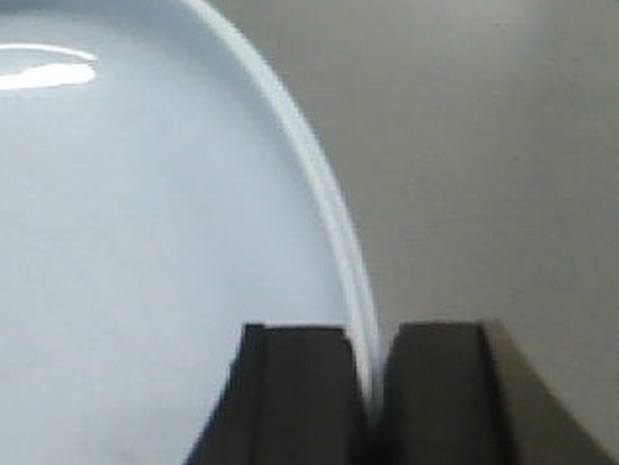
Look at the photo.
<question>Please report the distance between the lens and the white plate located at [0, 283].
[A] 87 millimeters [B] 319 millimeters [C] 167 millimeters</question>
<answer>C</answer>
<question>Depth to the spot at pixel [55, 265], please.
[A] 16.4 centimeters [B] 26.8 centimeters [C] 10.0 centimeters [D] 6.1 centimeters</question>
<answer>A</answer>
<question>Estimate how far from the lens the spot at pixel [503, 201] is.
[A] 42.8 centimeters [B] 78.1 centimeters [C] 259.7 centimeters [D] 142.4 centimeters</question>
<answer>D</answer>
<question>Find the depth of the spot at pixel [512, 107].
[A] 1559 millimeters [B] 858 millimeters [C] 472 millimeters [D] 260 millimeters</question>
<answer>A</answer>
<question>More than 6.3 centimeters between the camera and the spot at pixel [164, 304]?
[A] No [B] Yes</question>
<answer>B</answer>
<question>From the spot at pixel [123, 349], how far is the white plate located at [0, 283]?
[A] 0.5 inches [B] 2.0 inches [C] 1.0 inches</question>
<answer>C</answer>
